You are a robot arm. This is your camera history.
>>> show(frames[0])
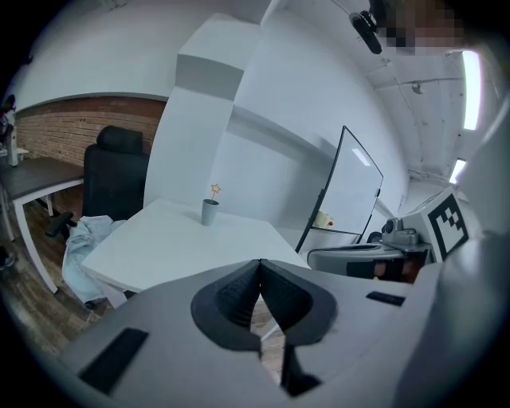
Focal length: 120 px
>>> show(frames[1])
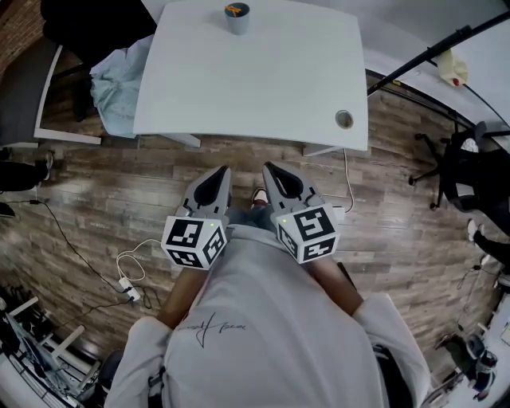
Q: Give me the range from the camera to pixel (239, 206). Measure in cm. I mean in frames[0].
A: 101.5 cm
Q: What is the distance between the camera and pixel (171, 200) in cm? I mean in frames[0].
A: 67.8 cm
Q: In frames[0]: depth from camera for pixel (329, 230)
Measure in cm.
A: 100.2 cm
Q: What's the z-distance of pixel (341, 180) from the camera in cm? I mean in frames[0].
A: 88.2 cm
